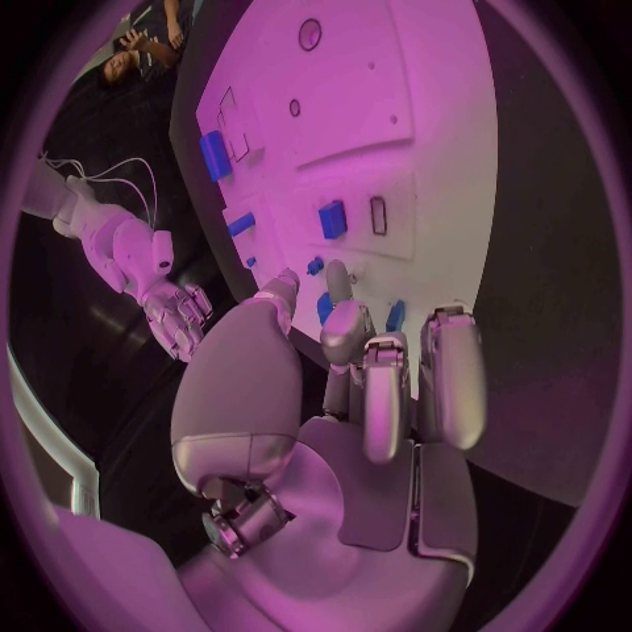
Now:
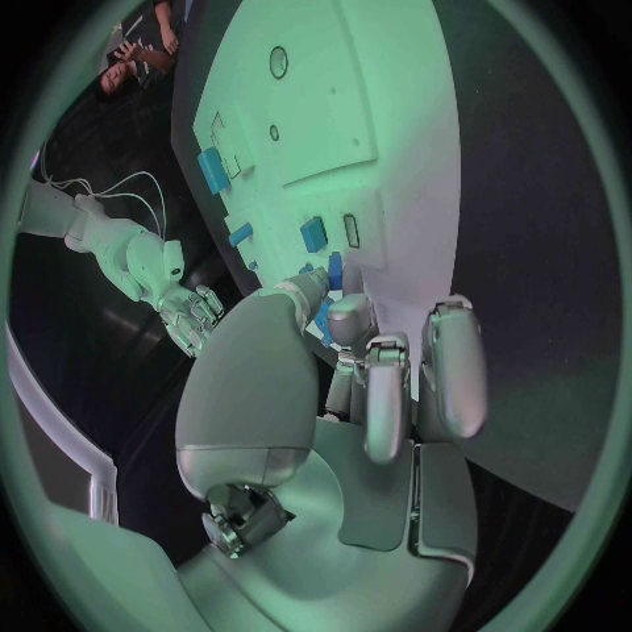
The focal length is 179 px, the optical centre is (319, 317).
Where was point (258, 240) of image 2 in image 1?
[260, 232]
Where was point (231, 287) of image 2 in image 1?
[222, 289]
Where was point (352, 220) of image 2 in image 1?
[380, 203]
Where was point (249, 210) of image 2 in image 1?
[252, 198]
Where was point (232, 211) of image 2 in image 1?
[231, 201]
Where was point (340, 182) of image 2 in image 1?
[368, 163]
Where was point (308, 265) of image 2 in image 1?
[318, 259]
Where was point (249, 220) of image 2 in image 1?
[252, 209]
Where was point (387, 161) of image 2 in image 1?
[424, 143]
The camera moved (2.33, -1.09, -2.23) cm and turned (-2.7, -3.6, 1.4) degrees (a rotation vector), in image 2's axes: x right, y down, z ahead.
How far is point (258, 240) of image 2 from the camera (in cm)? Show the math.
Same point in image 1: (260, 232)
Lens distortion: too large to triangulate
Depth ≈ 26.1 cm
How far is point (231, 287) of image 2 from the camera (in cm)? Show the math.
Same point in image 1: (222, 289)
Lens distortion: too large to triangulate
Depth ≈ 125.1 cm
